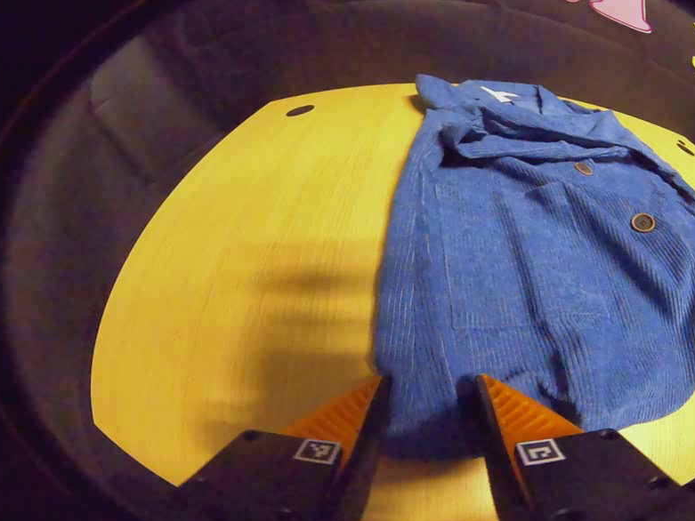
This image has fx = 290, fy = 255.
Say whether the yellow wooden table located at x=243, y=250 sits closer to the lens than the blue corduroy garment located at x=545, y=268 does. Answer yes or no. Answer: No
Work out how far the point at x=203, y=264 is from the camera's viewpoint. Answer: Around 239 mm
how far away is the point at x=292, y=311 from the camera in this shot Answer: Around 181 mm
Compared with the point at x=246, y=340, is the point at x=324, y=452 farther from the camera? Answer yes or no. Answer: No
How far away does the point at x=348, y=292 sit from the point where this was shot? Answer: Around 178 mm
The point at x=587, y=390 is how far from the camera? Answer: Around 87 mm
